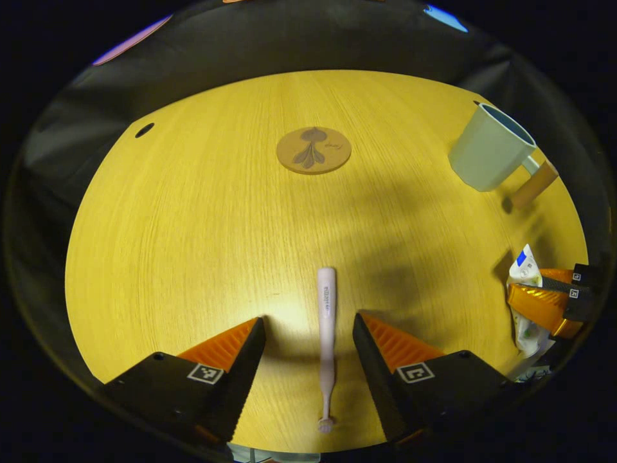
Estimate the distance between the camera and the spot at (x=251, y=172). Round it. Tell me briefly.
It's roughly 8 inches from the lens.
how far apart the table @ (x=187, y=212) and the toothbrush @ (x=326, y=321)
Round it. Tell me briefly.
Around 7 inches.
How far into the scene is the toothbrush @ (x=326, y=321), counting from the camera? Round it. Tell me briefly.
It's 5 inches away.
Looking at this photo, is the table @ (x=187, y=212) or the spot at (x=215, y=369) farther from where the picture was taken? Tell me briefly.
The table @ (x=187, y=212) is deeper.
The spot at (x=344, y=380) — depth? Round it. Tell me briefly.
Around 5 inches.
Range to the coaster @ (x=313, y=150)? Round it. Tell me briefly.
Approximately 9 inches.
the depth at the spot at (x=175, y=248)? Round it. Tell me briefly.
7 inches from the camera.
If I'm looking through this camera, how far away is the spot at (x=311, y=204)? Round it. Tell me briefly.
Around 8 inches.
